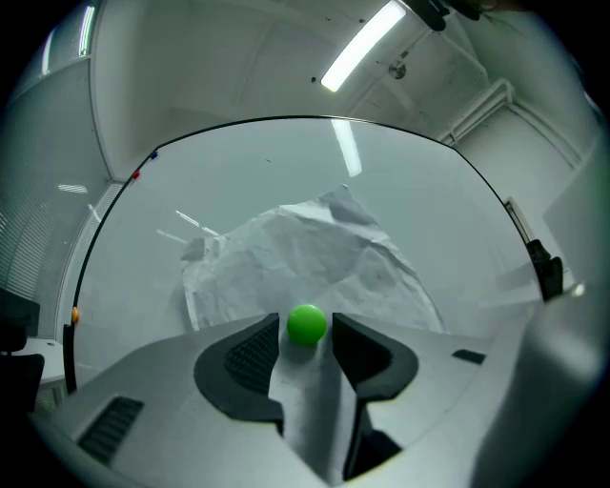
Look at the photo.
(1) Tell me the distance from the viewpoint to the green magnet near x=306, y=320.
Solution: approximately 0.099m
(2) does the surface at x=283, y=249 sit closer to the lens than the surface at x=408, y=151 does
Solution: yes
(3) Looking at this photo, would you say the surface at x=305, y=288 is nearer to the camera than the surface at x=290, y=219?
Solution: yes
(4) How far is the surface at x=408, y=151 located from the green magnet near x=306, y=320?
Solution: approximately 0.424m
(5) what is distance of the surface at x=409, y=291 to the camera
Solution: approximately 0.118m
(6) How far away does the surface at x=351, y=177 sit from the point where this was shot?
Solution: approximately 0.198m
